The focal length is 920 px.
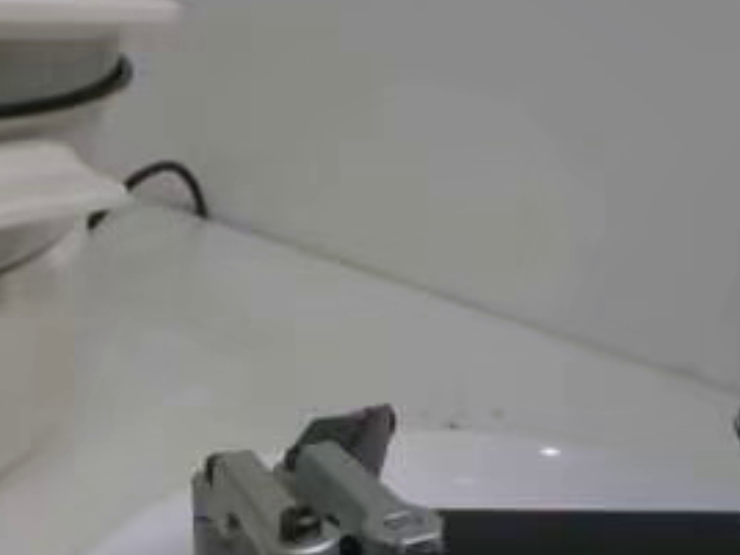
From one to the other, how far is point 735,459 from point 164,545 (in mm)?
302

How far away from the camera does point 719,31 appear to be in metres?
0.497

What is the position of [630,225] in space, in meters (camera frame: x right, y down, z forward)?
(0.162, -0.032, 0.552)

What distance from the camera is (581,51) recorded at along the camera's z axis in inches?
21.16

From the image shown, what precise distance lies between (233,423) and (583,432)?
17.6 centimetres

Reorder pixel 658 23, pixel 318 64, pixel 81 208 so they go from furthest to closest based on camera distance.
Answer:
pixel 318 64
pixel 658 23
pixel 81 208

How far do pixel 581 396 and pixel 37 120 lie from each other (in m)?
0.324

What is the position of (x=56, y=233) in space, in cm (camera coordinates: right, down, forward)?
(-11.3, -1.7, 35.9)

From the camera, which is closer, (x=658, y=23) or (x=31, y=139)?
(x=31, y=139)

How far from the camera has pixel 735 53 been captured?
496 millimetres

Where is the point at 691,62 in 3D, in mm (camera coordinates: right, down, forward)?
(188, -126, 509)

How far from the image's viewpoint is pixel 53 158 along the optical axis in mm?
308

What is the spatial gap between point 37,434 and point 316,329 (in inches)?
7.43

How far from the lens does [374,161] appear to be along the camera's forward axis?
24.44 inches

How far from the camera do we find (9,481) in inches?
14.71

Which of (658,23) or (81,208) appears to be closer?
(81,208)

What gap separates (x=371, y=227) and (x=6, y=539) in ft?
1.119

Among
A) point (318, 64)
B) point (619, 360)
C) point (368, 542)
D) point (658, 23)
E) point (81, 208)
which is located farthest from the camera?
point (318, 64)

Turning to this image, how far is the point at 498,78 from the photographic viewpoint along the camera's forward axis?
0.566 m

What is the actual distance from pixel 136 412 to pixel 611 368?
0.913 ft

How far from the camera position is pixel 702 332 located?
1.803 feet

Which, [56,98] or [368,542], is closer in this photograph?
[368,542]

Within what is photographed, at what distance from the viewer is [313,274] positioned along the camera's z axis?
0.622m
